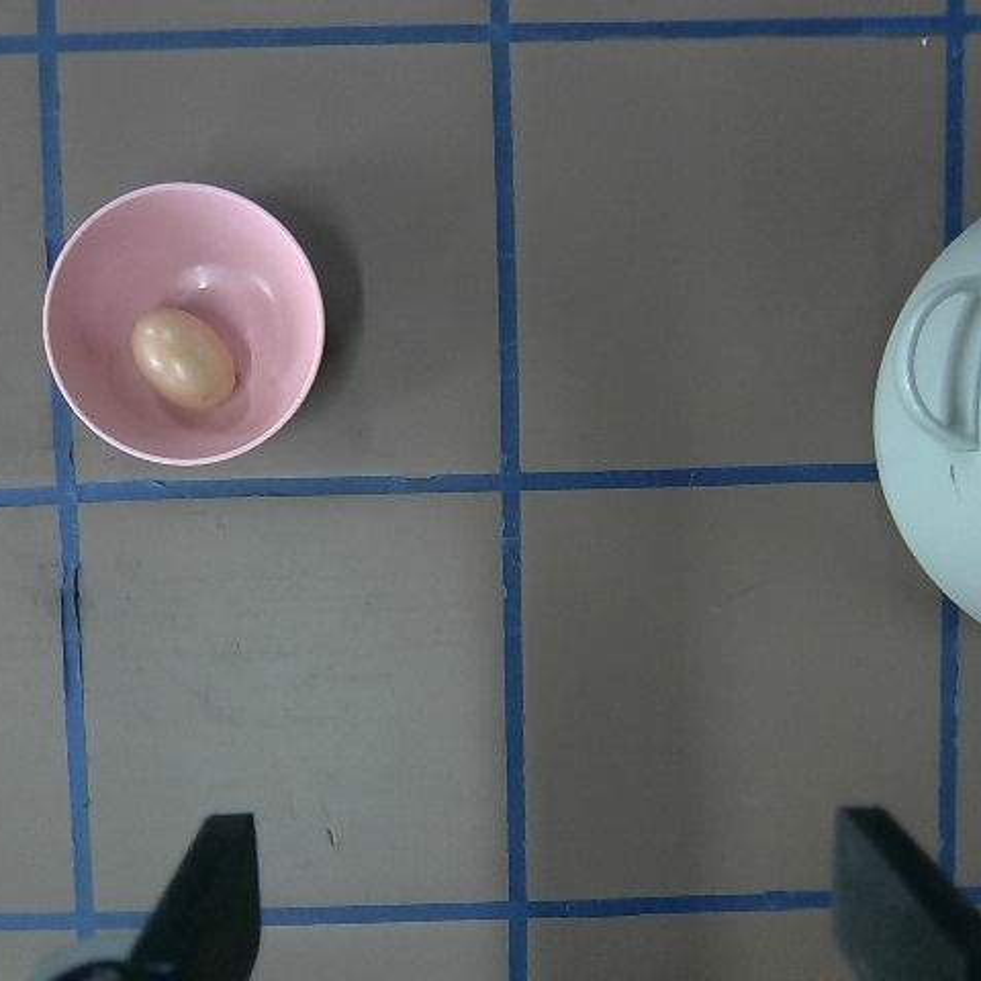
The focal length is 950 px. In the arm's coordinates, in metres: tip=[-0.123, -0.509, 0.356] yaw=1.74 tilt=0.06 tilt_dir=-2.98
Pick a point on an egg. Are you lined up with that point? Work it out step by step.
Egg: at (184, 362)
Where the gripper would land: (488, 572)
Offset right in the picture ≈ -0.154 m
Offset up in the picture ≈ 0.112 m
Picture right, in the arm's axes = (cos(yaw), sin(yaw)) = (cos(1.74), sin(1.74)) = (-0.168, 0.986)
Picture up, in the arm's axes = (-sin(yaw), cos(yaw)) = (-0.986, -0.168)
Move = offset right × picture right + offset up × picture up = -0.154 × (-0.168, 0.986) + 0.112 × (-0.986, -0.168) = (-0.085, -0.171) m
New position = tip + move = (-0.123, -0.509) + (-0.085, -0.171) = (-0.208, -0.680) m
Length of the move = √((-0.085)² + (-0.171)²) = 0.191 m
Lined up (within 0.02 m)? 0.191 ≥ 0.02, so no
